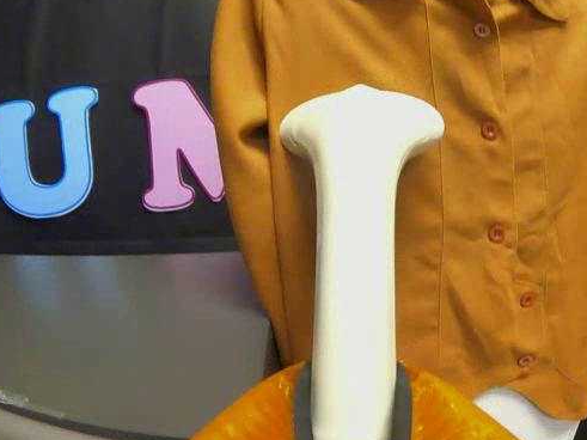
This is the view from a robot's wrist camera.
[INFO] the surface at column 305, row 178 to the surface at column 102, row 194 straight line: 26.2 in
[INFO] the surface at column 506, row 190 distance to camera: 11.1 in
[INFO] more remote of the surface at column 355, row 415 and the surface at column 305, row 178: The surface at column 305, row 178
[INFO] the surface at column 102, row 194 depth from viewpoint: 30.9 in
[INFO] farther of the surface at column 578, row 390 and the surface at column 188, row 374: The surface at column 578, row 390
[INFO] the surface at column 279, row 228 depth from viewpoint: 11.1 in
